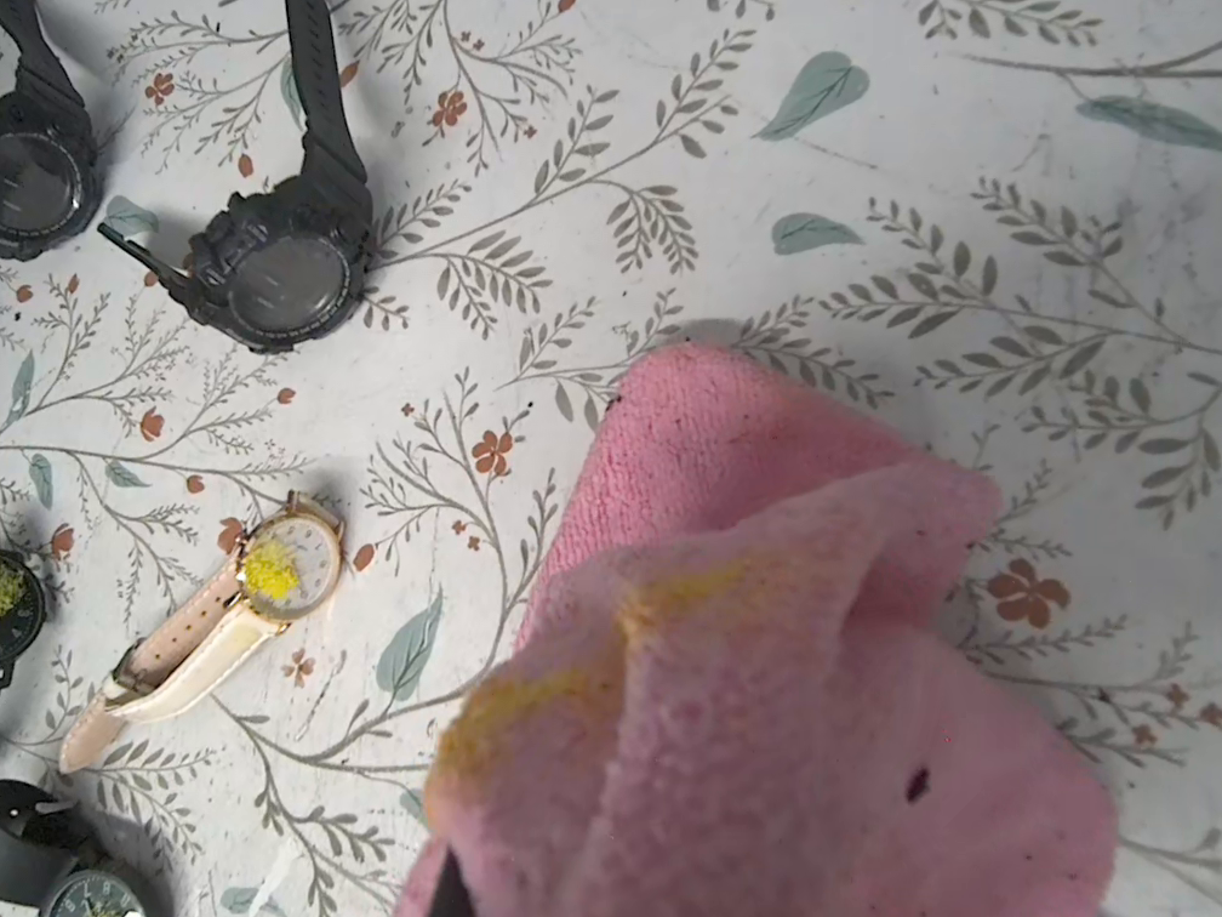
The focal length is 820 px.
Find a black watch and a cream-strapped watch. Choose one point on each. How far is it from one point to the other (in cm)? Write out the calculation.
Black watch: at (24, 848), depth ≈ 24.7 cm
Cream-strapped watch: at (275, 580), depth ≈ 24.2 cm
Difference in the image plane ≈ 10.9 cm
Depth difference = 24.7 - 24.2 = 0.5 cm
Distance = sqrt(difference in the image plane^2 + depth difference^2) = sqrt(10.9^2 + 0.5^2) = 10.9 cm
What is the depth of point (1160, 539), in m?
0.181
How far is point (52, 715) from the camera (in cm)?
28.7
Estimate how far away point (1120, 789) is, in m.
0.174
